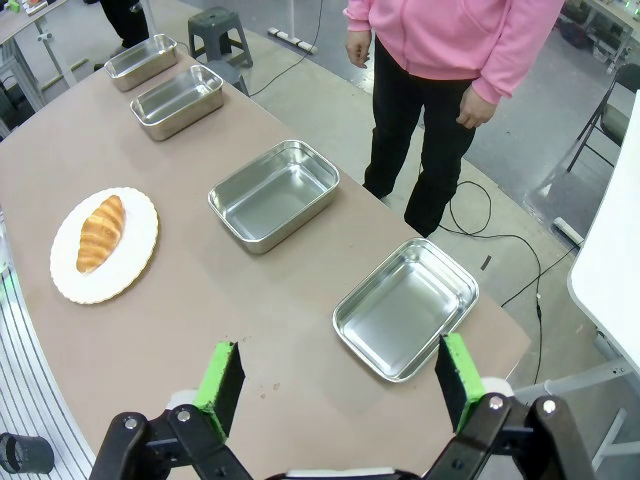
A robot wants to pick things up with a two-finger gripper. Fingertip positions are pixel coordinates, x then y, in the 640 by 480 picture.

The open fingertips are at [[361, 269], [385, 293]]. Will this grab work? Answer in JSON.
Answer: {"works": true}

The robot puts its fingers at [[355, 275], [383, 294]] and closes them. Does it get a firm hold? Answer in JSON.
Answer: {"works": true}

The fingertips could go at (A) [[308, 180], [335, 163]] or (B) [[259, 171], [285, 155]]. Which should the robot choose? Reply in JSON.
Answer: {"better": "A", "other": "too_narrow"}

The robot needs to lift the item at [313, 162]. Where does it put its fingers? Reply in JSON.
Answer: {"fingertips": [[295, 208], [317, 228]]}

